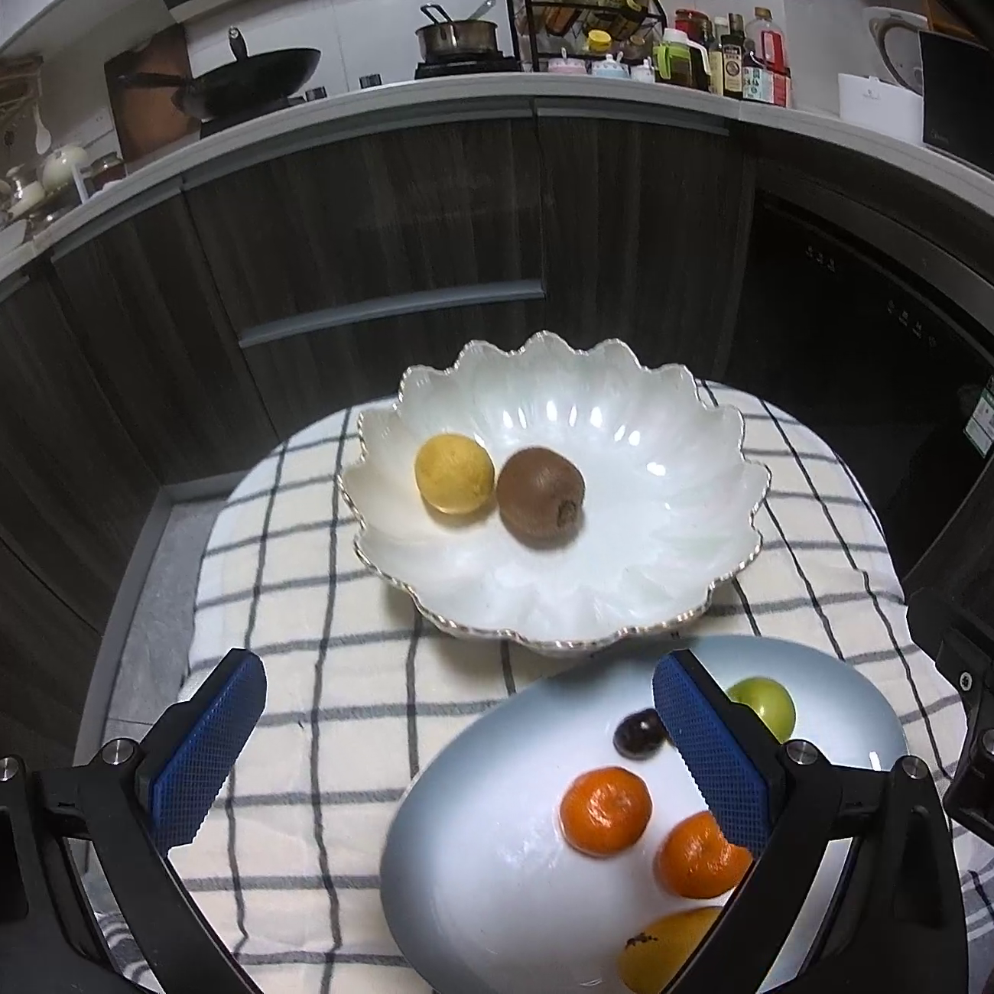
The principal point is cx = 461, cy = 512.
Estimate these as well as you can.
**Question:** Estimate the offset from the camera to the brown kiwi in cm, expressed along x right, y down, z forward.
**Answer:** (5.1, -1.5, 29.9)

